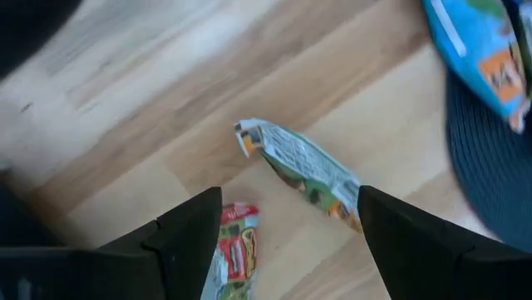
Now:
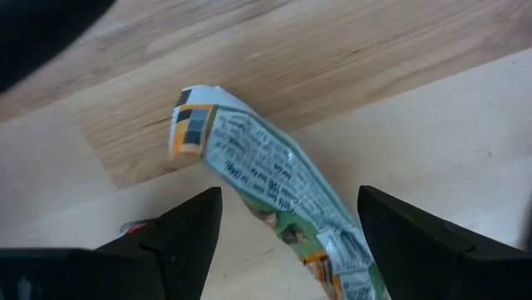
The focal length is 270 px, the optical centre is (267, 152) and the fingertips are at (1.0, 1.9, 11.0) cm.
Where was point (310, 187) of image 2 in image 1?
[318, 160]
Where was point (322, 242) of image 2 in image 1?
[335, 194]
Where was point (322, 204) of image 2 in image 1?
[328, 169]
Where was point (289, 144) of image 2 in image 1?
[301, 137]
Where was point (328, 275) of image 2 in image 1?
[346, 214]
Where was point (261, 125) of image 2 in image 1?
[284, 130]
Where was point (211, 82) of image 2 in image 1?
[246, 117]
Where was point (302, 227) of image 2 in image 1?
[320, 189]
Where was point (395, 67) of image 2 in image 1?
[344, 83]
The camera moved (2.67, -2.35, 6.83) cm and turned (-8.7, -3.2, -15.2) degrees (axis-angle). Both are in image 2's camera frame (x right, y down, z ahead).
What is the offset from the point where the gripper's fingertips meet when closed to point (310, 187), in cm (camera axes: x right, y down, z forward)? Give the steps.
Same point in image 1: (318, 160)
Lens distortion: small
Without the rotation = (318, 160) rotated by (8.7, 3.2, 15.2) degrees = (335, 135)
Shift in y = 135 - 187 = -52 px
Pixels from centre = 135 - 152 = -17 px
Depth = (focal length * move down - pixels from centre * move ahead) / shift = (270 * (-2.35) - (-17) * 6.83) / (-52) = (-634.5 - (-116.11)) / (-52) = -518.39 / (-52) = 10.0 cm
Right of the camera = (x - centre x) * depth / focal length = (310 - 267) * 10.0 / 270 = 1.6 cm
Down from the camera = (y - centre y) * depth / focal length = (187 - 152) * 10.0 / 270 = 1.3 cm
From the fingertips = (right, down, depth) - fingertips = (1.6, 1.3, 10.0) - (1.0, 1.9, 11.0) = (0.6, -0.6, -1.0) cm
Between the fingers? yes
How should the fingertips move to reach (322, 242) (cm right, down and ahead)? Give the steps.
Same point in image 1: (335, 194)
Lens distortion: small
Without the rotation = (335, 194) rotated by (8.7, 3.2, 15.2) degrees = (342, 172)
Shift in y = 172 - 242 = -70 px
Pixels from centre = 172 - 152 = 20 px
Depth = (focal length * move down - pixels from centre * move ahead) / shift = (270 * (-2.35) - 20 * 6.83) / (-70) = (-634.5 - 136.6) / (-70) = -771.1 / (-70) = 11.0 cm
Right of the camera = (x - centre x) * depth / focal length = (322 - 267) * 11.0 / 270 = 2.2 cm
Down from the camera = (y - centre y) * depth / focal length = (242 - 152) * 11.0 / 270 = 3.7 cm
From the fingertips = (right, down, depth) - fingertips = (2.2, 3.7, 11.0) - (1.0, 1.9, 11.0) = (1.2, 1.8, 0.0) cm
Between the fingers? maybe
